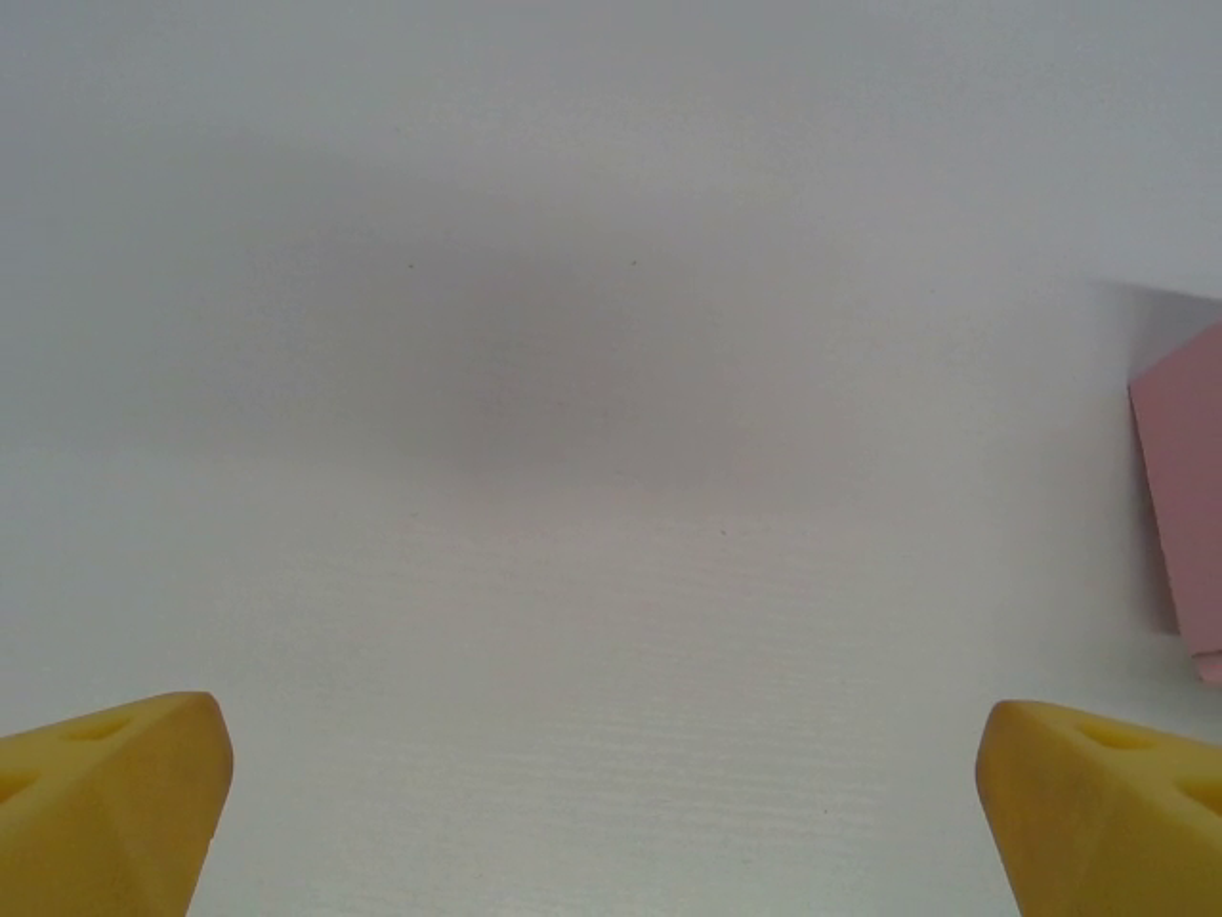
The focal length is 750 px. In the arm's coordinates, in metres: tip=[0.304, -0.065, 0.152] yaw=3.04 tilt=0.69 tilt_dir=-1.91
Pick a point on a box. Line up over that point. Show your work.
Box: at (1184, 501)
Going straight down, the gripper lands at: (532, 666)
Error right in the picture ≈ 0.216 m
Error up in the picture ≈ 0.052 m
Picture right, in the arm's axes = (cos(yaw), sin(yaw)) = (cos(3.04), sin(3.04)) = (-0.995, 0.101)
Picture up, in the arm's axes = (-sin(yaw), cos(yaw)) = (-0.101, -0.995)
Move = error right · picture right + error up · picture up = 0.216 · (-0.995, 0.101) + 0.052 · (-0.101, -0.995) = (-0.220, -0.030) m
Target = tip + move = (0.304, -0.065) + (-0.220, -0.030) = (0.084, -0.095) m
Length of the move = √((-0.220)² + (-0.030)²) = 0.222 m
Lined up before moving (within 0.02 m)? 0.222 ≥ 0.02, so no
